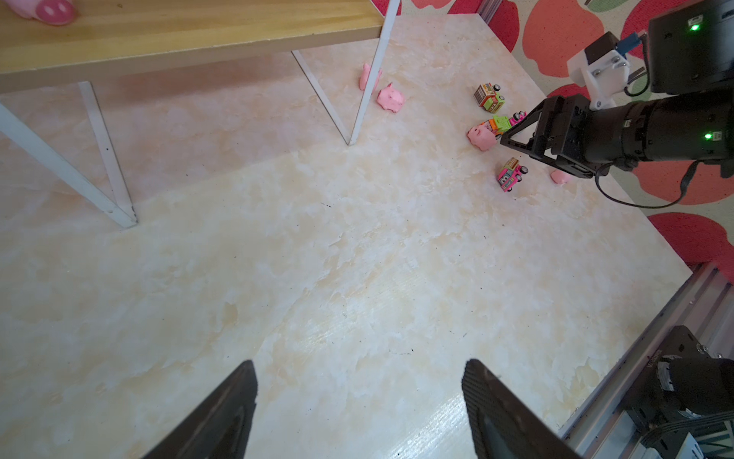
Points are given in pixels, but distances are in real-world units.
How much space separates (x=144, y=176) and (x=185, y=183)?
1.69 inches

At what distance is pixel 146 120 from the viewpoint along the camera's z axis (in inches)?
12.76

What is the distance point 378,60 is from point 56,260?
36.7cm

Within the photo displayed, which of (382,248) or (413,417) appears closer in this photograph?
(413,417)

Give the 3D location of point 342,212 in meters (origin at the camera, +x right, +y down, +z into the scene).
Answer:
(-0.025, -0.014, 0.343)

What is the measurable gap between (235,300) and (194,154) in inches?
7.18

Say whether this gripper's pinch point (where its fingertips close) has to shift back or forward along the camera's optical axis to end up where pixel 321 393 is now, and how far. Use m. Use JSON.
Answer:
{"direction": "forward", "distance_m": 0.163}

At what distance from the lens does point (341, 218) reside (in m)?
0.340

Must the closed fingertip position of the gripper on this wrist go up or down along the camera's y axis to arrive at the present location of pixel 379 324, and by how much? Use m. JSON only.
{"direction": "down", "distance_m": 0.059}

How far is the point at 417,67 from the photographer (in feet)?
1.687

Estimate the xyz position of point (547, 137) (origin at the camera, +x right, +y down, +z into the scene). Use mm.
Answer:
(228, -99, 315)

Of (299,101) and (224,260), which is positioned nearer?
(224,260)

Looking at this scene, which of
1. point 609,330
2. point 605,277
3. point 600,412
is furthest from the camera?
point 605,277

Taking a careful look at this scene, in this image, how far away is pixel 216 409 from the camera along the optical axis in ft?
0.229

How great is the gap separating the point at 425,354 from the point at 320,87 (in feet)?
1.300

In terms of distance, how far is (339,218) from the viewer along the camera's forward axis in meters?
0.338

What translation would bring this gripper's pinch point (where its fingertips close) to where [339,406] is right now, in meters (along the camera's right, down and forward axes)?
(-0.021, 0.119, 0.163)

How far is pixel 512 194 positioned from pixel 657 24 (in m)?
0.251

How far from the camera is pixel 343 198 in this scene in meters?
0.352

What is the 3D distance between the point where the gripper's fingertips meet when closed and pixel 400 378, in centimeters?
22.0

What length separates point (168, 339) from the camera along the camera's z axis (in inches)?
9.57

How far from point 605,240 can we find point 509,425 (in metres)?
0.549

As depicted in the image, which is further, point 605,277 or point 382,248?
point 605,277

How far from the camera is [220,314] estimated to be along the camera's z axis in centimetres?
26.2

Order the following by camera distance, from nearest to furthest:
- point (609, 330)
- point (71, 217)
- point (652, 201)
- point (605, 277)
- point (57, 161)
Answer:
point (57, 161), point (71, 217), point (609, 330), point (605, 277), point (652, 201)

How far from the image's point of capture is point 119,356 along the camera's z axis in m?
0.230

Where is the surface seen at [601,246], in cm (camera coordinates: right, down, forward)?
(41.4, 3.6, 44.4)
